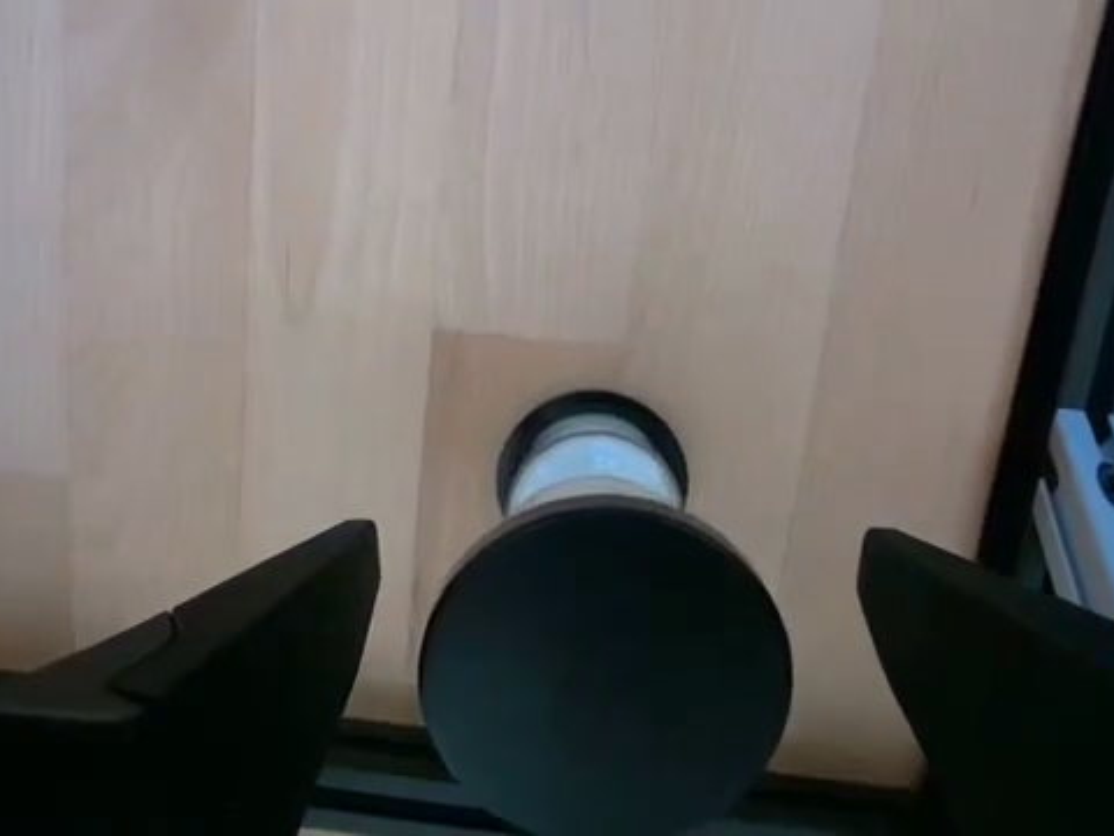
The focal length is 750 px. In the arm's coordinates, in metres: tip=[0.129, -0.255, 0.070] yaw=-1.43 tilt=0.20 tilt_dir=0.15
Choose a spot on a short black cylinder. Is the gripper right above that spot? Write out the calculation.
Short black cylinder: pixel (604, 662)
Where the gripper would land: (614, 556)
Error right in the picture ~ -0.003 m
Error up in the picture ~ -0.006 m
Picture right, in the arm's axes = (cos(yaw), sin(yaw)) = (cos(-1.43), sin(-1.43)) = (0.140, -0.990)
Picture up, in the arm's axes = (-sin(yaw), cos(yaw)) = (0.990, 0.140)
Move = error right * picture right + error up * picture up = -0.003 * (0.140, -0.990) + (-0.006) * (0.990, 0.140) = (-0.006, 0.002) m
Target = tip + move = (0.129, -0.255) + (-0.006, 0.002) = (0.123, -0.253) m
Distance to move = sqrt((-0.006)**2 + 0.002**2) = 0.006 m
Lined up (within 0.02 m)? 0.006 < 0.02, so yes
